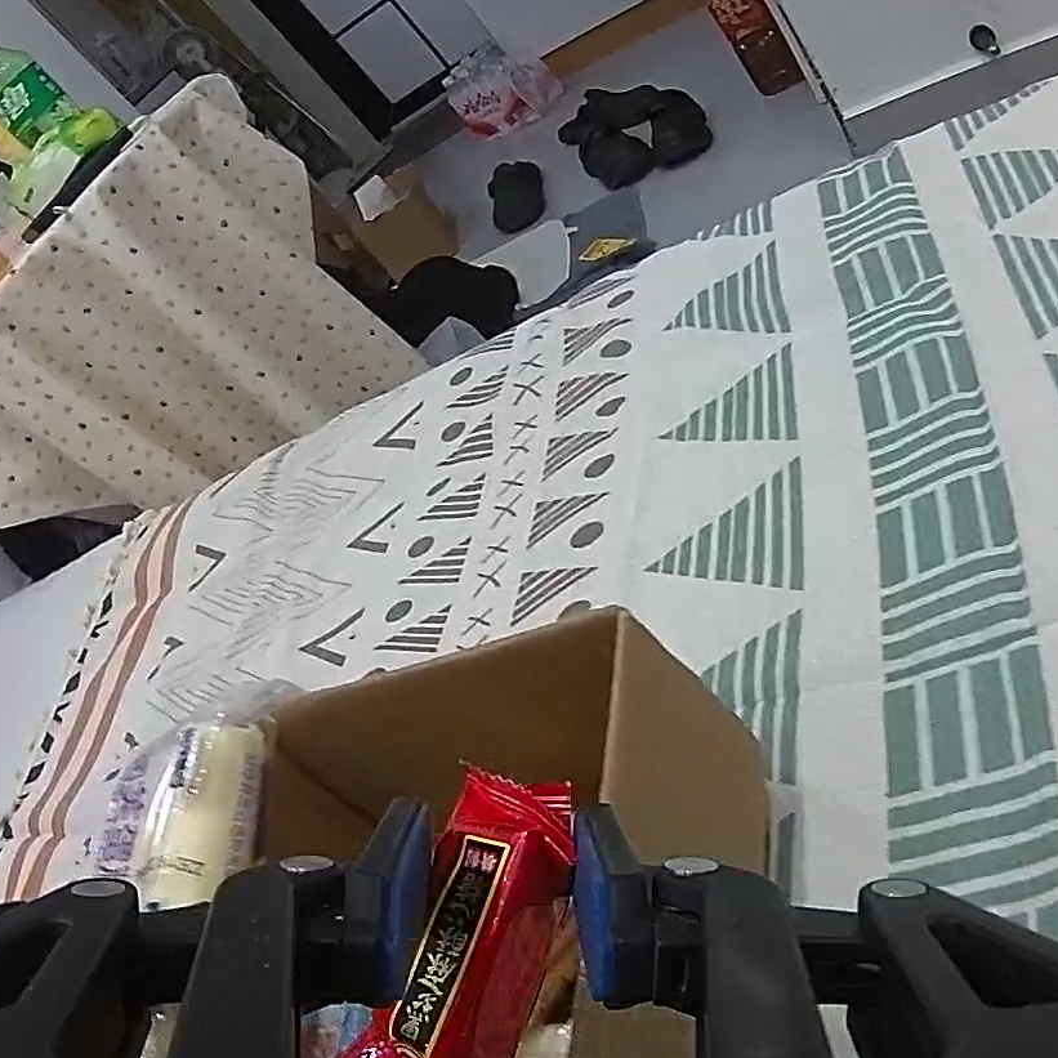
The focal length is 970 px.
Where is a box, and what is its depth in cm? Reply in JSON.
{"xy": [414, 227], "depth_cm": 199.9}
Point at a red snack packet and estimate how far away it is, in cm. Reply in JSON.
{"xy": [508, 849], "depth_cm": 12.7}
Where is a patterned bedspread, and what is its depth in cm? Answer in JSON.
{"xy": [879, 442], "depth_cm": 36.0}
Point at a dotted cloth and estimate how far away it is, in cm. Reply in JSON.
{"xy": [170, 333], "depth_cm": 85.9}
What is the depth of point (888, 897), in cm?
8.8
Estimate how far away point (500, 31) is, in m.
2.394
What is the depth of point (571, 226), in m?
1.771
